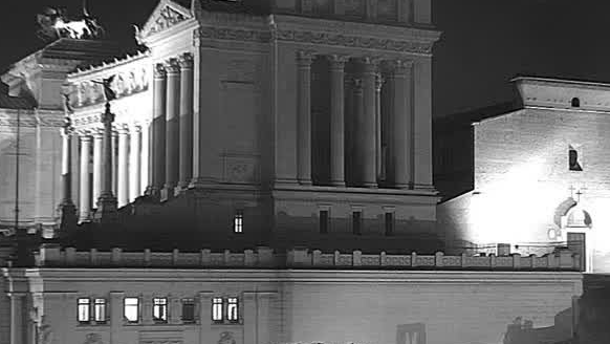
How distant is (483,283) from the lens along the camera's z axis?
7854 centimetres

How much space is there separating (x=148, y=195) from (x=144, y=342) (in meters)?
12.7

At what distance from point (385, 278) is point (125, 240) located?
47.2 ft

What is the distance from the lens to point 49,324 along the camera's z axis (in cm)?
6716

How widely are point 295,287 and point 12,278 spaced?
1481cm

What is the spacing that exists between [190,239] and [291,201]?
21.4 feet

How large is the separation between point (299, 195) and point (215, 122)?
644 cm

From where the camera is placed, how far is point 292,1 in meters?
80.0

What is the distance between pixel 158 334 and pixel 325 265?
33.6 ft

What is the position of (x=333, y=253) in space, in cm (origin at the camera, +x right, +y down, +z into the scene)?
(158, 444, 7490)

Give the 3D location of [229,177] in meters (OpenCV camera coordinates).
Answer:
(-4.40, 0.34, 79.80)

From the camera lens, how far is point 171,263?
70.6 metres

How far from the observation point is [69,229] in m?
74.8

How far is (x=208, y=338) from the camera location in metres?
70.9

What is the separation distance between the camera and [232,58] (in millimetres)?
80224

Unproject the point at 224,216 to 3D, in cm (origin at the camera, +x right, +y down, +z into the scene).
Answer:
(-457, 255, 7850)

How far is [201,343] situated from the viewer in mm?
70734

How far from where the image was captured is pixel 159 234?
7652 centimetres
